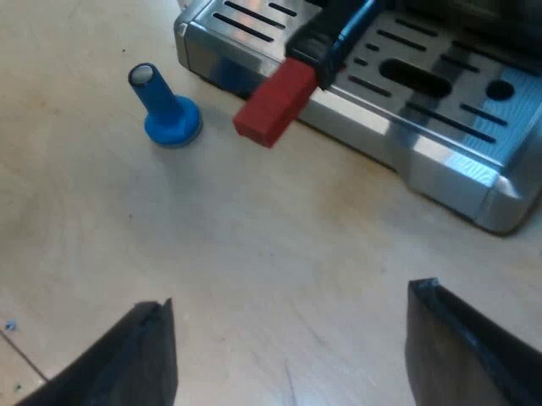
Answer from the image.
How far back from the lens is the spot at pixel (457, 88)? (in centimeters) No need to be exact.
36 centimetres

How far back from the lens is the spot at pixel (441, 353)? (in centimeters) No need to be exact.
10 centimetres

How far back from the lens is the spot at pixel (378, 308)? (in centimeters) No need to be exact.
37 centimetres

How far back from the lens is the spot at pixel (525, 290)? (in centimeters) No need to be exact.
35 centimetres

